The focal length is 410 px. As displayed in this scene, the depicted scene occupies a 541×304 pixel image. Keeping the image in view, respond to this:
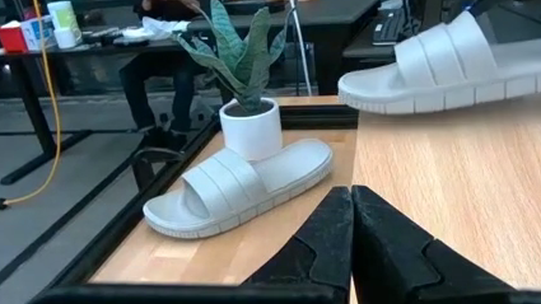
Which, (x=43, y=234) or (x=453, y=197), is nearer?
(x=453, y=197)

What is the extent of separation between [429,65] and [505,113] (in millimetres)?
90

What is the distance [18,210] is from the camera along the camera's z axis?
2.478 meters

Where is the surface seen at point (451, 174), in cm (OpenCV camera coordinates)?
(12.9, 1.7, 28.4)

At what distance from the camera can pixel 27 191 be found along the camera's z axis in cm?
266.9

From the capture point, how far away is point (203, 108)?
2970 millimetres

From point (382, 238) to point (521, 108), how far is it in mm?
370

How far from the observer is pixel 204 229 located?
0.500 meters

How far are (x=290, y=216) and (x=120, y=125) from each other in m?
3.131

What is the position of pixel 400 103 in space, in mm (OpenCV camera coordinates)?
(117, -44, 360)

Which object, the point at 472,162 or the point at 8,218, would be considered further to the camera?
the point at 8,218

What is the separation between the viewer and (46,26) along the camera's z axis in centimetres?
235.0

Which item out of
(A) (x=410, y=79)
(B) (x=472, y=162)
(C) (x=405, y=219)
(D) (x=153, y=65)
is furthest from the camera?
(D) (x=153, y=65)

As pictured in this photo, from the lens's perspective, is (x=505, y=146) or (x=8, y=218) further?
(x=8, y=218)

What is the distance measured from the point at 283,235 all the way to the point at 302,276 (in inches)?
17.14

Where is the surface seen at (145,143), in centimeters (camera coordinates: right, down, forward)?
(-85.3, -6.6, 295.3)

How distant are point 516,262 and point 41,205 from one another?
271.6cm

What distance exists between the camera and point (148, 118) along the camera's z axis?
116.01 inches

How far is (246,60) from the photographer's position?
60.6cm

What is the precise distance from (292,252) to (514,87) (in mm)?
345

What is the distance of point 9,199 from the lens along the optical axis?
8.579 feet

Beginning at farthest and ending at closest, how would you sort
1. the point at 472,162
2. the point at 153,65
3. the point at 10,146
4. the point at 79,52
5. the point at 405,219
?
the point at 10,146, the point at 153,65, the point at 79,52, the point at 472,162, the point at 405,219

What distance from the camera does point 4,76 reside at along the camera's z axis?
4.322 meters
